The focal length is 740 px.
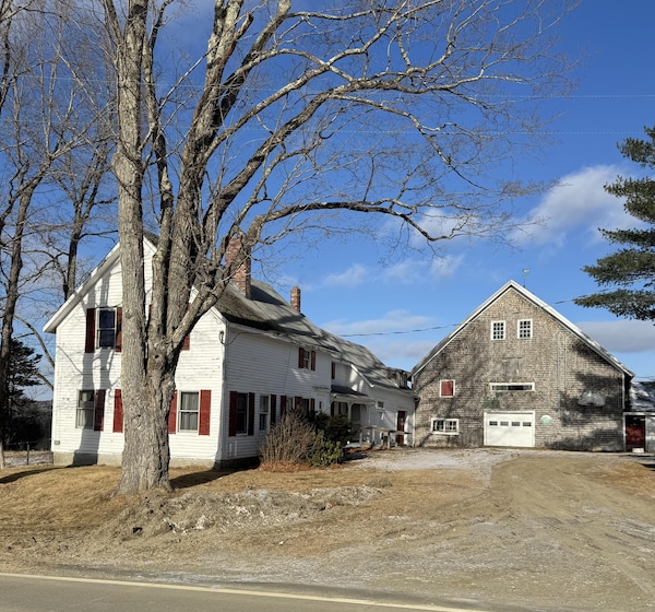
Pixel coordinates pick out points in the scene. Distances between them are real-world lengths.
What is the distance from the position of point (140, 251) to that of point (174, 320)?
1.88 meters

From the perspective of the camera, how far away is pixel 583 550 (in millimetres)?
10613

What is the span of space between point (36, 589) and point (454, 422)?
34887 mm

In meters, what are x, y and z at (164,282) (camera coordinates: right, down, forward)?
(-3.29, -0.47, 14.92)

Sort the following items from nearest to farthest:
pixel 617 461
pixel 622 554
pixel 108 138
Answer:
pixel 622 554 → pixel 108 138 → pixel 617 461

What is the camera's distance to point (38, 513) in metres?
15.2

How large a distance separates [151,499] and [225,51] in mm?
8472

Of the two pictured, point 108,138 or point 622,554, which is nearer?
point 622,554

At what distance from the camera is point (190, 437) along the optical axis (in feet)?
77.6

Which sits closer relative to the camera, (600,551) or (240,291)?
(600,551)

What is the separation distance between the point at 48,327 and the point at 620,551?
21.5 m

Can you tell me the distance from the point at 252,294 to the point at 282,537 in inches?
766

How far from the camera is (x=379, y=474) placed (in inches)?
826

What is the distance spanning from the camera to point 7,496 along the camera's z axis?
57.7 ft

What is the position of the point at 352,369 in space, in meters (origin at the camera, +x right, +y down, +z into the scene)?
(1.27, 3.30, 38.22)

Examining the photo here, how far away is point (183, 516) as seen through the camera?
1251 centimetres

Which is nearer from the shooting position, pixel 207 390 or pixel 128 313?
pixel 128 313

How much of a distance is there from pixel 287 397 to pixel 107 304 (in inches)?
295

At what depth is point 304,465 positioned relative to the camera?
76.4ft

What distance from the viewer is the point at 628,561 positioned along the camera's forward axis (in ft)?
32.2

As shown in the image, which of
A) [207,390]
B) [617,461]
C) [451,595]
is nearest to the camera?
[451,595]

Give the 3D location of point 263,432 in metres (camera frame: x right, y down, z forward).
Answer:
(-2.26, 4.46, 26.12)

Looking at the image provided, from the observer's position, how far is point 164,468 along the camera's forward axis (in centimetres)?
1472
